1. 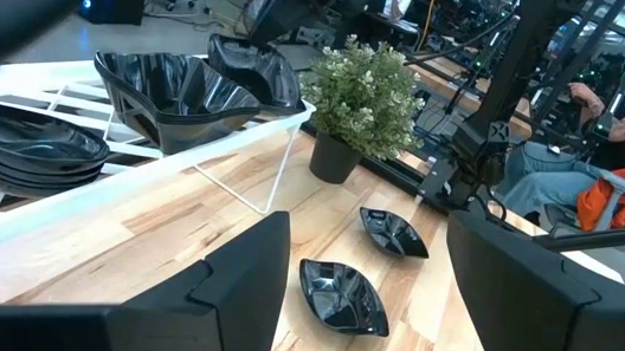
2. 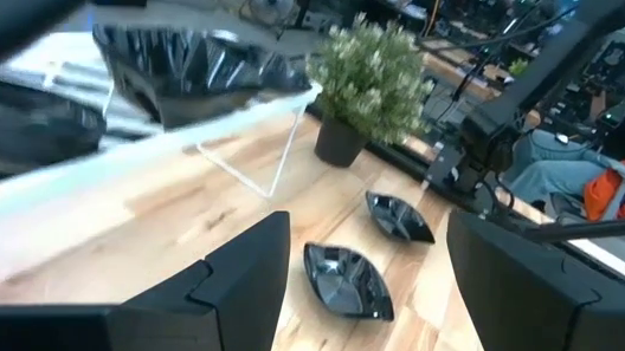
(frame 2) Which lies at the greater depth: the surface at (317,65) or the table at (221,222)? surface at (317,65)
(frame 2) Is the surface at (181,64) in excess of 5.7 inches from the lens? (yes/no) Yes
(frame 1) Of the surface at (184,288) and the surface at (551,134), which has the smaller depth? surface at (184,288)
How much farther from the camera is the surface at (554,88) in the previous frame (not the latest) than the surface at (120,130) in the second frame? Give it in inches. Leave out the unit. 62.1
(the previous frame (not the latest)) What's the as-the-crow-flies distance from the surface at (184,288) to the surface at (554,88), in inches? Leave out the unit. 86.4
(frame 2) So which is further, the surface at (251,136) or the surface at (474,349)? surface at (251,136)
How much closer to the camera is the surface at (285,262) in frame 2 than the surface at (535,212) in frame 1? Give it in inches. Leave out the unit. 77.5
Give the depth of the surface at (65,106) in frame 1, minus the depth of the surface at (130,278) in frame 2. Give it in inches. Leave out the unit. -2.1
